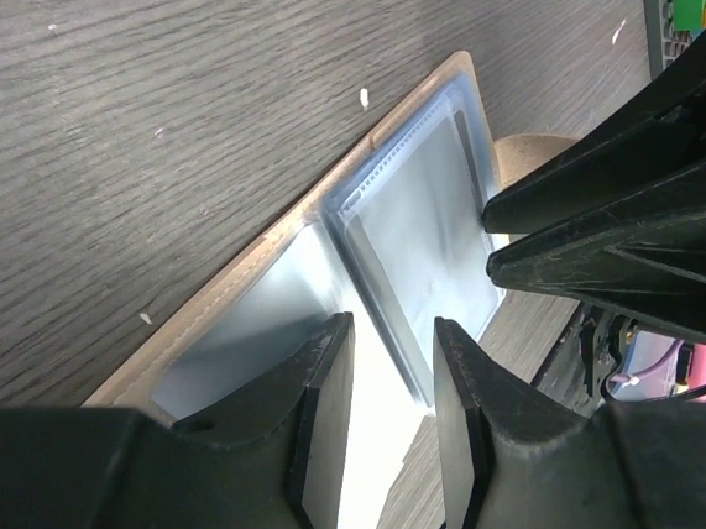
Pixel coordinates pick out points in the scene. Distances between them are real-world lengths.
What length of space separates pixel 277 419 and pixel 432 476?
0.16 metres

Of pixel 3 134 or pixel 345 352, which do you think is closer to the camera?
pixel 3 134

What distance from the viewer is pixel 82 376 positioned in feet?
0.34

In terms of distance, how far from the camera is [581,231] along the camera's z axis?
15.0 centimetres

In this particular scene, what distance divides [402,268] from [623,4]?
9.92 inches

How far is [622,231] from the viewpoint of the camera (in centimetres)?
14.4

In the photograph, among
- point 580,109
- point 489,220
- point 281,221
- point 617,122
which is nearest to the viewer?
point 281,221

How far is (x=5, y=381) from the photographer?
0.308ft

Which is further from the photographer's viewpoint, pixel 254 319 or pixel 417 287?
pixel 417 287

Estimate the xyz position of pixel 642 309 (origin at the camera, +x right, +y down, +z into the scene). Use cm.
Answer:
(9.4, 1.5, 16.6)

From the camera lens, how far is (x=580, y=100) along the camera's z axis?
0.893 ft

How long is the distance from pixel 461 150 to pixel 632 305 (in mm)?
76

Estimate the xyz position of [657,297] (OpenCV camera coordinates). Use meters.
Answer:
(0.100, 0.011, 0.167)

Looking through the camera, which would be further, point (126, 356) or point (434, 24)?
point (434, 24)

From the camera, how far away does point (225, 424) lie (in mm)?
76

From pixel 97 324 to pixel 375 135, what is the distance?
0.09m

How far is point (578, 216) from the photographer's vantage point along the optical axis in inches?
5.98

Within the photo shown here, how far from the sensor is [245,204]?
0.407ft

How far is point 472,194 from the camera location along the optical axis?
0.19m

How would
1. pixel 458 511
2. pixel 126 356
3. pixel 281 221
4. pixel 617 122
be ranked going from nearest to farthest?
pixel 458 511, pixel 126 356, pixel 281 221, pixel 617 122

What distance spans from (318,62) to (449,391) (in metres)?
0.09

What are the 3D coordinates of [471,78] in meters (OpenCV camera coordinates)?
(0.041, -0.064, 0.180)

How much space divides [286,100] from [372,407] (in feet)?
0.32
